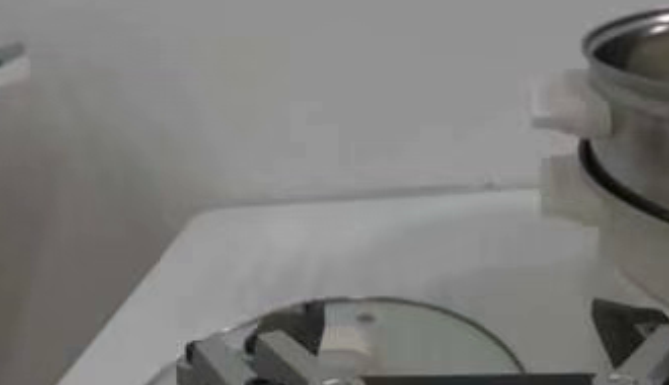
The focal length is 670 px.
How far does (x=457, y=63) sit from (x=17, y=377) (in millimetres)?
739

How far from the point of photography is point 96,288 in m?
0.906

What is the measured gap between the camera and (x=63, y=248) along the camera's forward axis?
2.918 feet

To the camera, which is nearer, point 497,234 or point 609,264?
point 609,264

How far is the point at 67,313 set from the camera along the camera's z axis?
92.9 cm

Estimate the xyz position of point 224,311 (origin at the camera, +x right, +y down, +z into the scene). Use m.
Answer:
(-0.096, 0.105, 0.622)

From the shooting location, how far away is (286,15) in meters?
0.722

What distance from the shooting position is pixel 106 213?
33.83 inches

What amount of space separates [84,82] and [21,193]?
0.174 m

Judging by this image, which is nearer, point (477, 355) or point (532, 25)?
point (477, 355)

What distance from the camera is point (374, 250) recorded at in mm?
672

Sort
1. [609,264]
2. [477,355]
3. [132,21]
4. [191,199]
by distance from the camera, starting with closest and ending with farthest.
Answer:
[609,264] → [477,355] → [132,21] → [191,199]

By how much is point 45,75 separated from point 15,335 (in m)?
0.372

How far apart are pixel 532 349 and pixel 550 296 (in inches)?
2.76

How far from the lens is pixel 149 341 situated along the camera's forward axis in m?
0.599

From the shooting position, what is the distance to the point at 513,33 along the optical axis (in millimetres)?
685

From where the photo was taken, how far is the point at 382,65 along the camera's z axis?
0.726 m

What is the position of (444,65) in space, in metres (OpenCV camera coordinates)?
(0.121, -0.137, 0.713)

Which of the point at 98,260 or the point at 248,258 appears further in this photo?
the point at 98,260

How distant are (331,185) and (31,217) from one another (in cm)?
38.0

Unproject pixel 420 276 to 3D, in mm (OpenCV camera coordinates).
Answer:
(81, 77, 613)

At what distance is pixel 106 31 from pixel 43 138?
0.160m

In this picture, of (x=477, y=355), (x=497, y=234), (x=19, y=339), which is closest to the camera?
(x=477, y=355)
